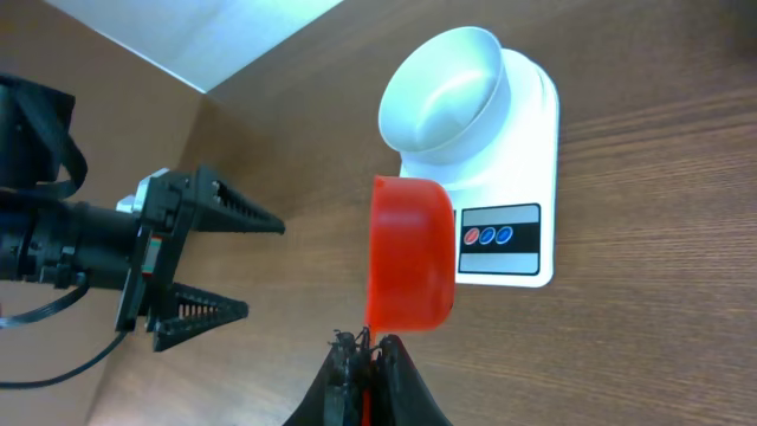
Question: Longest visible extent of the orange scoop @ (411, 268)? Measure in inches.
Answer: 1.6 in

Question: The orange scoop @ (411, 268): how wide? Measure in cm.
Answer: 2.2 cm

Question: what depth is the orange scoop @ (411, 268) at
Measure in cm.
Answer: 9.4 cm

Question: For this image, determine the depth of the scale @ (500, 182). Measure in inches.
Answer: 12.6 in

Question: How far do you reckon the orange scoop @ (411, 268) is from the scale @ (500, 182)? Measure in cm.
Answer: 24.8 cm

